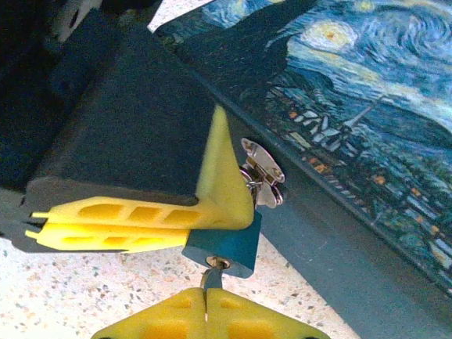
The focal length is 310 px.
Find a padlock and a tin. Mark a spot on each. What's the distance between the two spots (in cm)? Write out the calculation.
Padlock: at (224, 244), depth ≈ 10.1 cm
Tin: at (358, 102), depth ≈ 11.0 cm
Gap across the image ≈ 7.0 cm
Depth gap = 11.0 - 10.1 = 0.9 cm
Straight-line distance = √(gap across the image² + depth gap²) = √(7.0² + 0.9²) = 7.1 cm
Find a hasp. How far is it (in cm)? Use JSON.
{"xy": [262, 178], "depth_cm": 12.2}
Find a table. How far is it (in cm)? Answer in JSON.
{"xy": [22, 313], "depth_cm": 16.3}
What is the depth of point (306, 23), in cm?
13.9
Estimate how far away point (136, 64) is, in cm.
7.9
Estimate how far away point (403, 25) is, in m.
0.13
